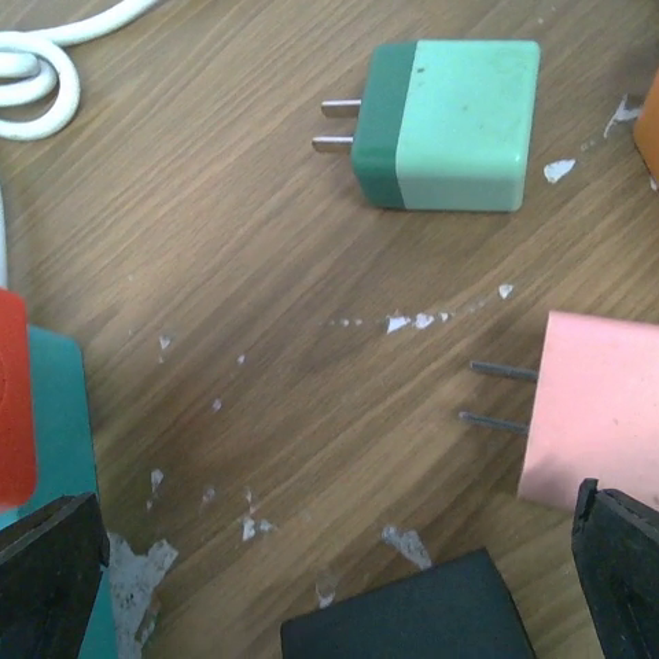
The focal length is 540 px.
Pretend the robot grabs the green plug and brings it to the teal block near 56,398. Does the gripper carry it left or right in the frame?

Left.

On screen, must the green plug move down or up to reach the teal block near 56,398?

Down.

